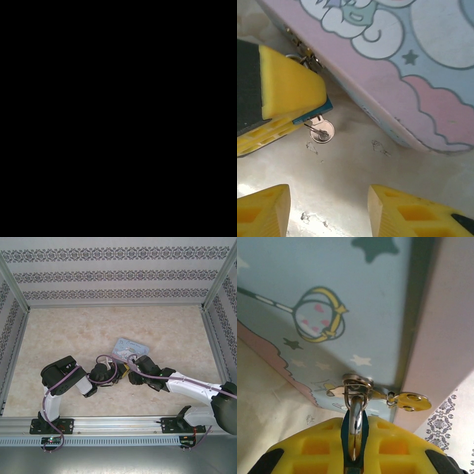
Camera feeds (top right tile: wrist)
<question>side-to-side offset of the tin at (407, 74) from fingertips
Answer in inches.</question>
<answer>1.2 inches right</answer>
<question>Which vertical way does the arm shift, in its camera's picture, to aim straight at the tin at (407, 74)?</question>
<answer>Up</answer>
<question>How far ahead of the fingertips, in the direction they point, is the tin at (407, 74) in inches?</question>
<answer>0.2 inches</answer>
